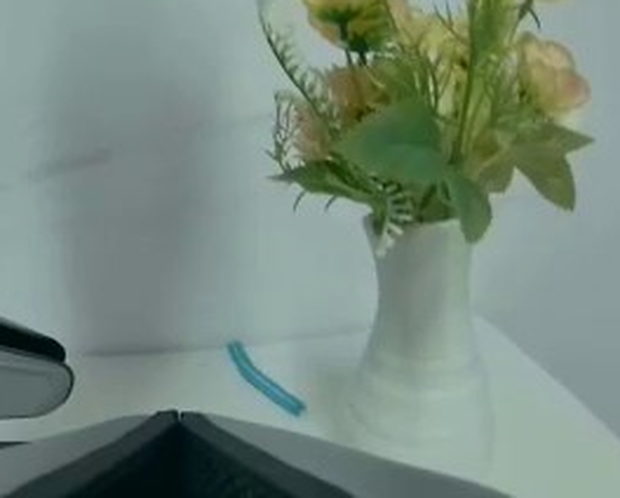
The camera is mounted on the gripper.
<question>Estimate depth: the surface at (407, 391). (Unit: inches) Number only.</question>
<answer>7.3</answer>
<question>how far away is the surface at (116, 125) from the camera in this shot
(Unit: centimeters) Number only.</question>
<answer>38.0</answer>
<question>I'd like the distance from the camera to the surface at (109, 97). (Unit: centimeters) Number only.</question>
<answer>37.1</answer>
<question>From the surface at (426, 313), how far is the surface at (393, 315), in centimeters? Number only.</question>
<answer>1.7</answer>
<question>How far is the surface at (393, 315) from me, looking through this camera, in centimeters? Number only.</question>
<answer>18.6</answer>
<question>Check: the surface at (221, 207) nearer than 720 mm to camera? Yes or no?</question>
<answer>Yes.</answer>
